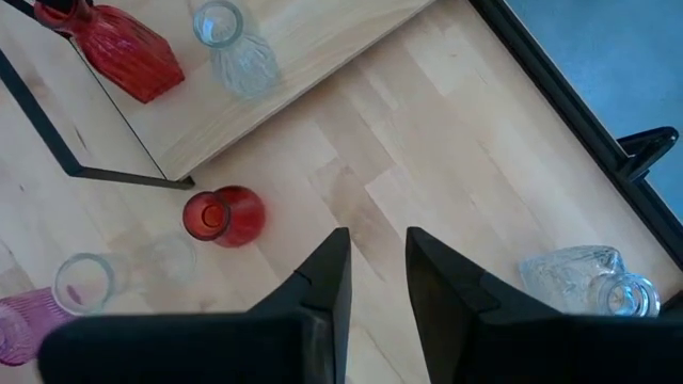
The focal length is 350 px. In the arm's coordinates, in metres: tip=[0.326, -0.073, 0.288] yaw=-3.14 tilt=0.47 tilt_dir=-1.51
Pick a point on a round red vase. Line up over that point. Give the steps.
Round red vase: at (224, 213)
Where the gripper would land: (358, 235)
Error right in the picture ≈ -0.119 m
Error up in the picture ≈ 0.020 m
Picture right, in the arm's axes = (cos(yaw), sin(yaw)) = (cos(-3.14), sin(-3.14)) = (-1.000, -0.002)
Picture up, in the arm's axes = (-sin(yaw), cos(yaw)) = (0.002, -1.000)
Move = error right * picture right + error up * picture up = -0.119 * (-1.000, -0.002) + 0.020 * (0.002, -1.000) = (0.119, -0.020) m
Goal = tip + move = (0.326, -0.073) + (0.119, -0.020) = (0.445, -0.093) m
Distance to move = sqrt(0.119^2 + (-0.020)^2) = 0.121 m
Lined up before the move (within 0.02 m)? 0.121 >= 0.02, so no
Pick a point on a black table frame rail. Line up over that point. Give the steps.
Black table frame rail: at (624, 156)
Where the gripper would land: (358, 235)
Error right in the picture ≈ 0.305 m
Error up in the picture ≈ 0.092 m
Picture right, in the arm's axes = (cos(yaw), sin(yaw)) = (cos(-3.14), sin(-3.14)) = (-1.000, -0.002)
Picture up, in the arm's axes = (-sin(yaw), cos(yaw)) = (0.002, -1.000)
Move = error right * picture right + error up * picture up = 0.305 * (-1.000, -0.002) + 0.092 * (0.002, -1.000) = (-0.305, -0.093) m
Goal = tip + move = (0.326, -0.073) + (-0.305, -0.093) = (0.021, -0.166) m
Distance to move = sqrt((-0.305)^2 + (-0.093)^2) = 0.319 m
Lined up before the move (within 0.02 m)? 0.319 >= 0.02, so no
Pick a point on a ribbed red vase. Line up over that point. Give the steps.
Ribbed red vase: at (129, 53)
Where the gripper would land: (358, 235)
Error right in the picture ≈ -0.202 m
Error up in the picture ≈ 0.159 m
Picture right, in the arm's axes = (cos(yaw), sin(yaw)) = (cos(-3.14), sin(-3.14)) = (-1.000, -0.002)
Picture up, in the arm's axes = (-sin(yaw), cos(yaw)) = (0.002, -1.000)
Move = error right * picture right + error up * picture up = -0.202 * (-1.000, -0.002) + 0.159 * (0.002, -1.000) = (0.202, -0.159) m
Goal = tip + move = (0.326, -0.073) + (0.202, -0.159) = (0.528, -0.232) m
Distance to move = sqrt(0.202^2 + (-0.159)^2) = 0.257 m
Lined up before the move (within 0.02 m)? 0.257 >= 0.02, so no
